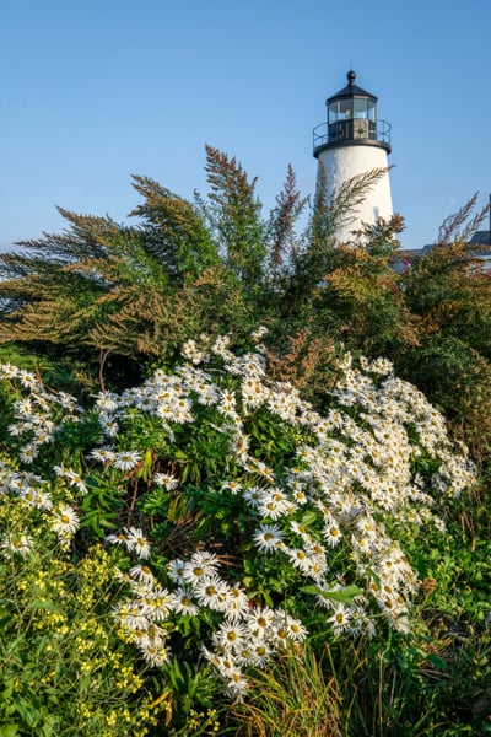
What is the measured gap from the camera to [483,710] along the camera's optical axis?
2.08 metres

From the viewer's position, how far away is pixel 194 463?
123 inches

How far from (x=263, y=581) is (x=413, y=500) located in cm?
179

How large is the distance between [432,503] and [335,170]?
1485 centimetres

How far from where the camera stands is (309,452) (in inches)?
125

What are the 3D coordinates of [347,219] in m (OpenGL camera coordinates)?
(0.79, 1.14, -5.50)

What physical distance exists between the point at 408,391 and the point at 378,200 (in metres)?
13.3

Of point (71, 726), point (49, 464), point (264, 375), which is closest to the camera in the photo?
point (71, 726)

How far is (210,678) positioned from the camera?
2.30 m

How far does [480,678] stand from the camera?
2.19 metres

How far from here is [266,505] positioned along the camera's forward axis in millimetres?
2553

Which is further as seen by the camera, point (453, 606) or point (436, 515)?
point (436, 515)

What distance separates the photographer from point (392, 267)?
5.75 metres

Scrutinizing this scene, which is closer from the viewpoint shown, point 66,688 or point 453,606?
point 66,688

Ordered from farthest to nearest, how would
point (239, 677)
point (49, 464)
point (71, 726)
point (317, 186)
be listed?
point (317, 186) > point (49, 464) > point (239, 677) > point (71, 726)

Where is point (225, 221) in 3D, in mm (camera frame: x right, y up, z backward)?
(-148, 1069, -5230)

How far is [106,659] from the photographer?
209 centimetres

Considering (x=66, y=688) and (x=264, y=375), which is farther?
(x=264, y=375)

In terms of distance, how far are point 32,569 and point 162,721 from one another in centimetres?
66

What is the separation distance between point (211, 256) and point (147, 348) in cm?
123

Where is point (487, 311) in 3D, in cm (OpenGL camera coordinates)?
(173, 41, -511)

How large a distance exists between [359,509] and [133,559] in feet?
3.07

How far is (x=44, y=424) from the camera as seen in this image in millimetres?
3277
